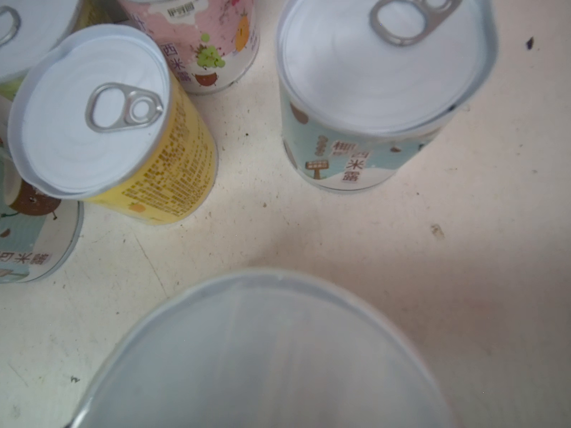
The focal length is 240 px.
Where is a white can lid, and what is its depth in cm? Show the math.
Location: (75, 159)
Edge pixels: (30, 183), (150, 39)
Span in the image = sqrt((150 - 30)^2 + (183 - 39)^2) = 187 px
Physical span ≈ 7.5 cm
Depth = focal length * physical span / span in the image = 240 * 7.5 / 187 = 9.6 cm
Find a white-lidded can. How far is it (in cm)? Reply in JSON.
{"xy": [1, 33], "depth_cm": 12.2}
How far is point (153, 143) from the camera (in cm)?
9.2
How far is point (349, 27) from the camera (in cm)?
9.0
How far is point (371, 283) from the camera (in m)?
0.126
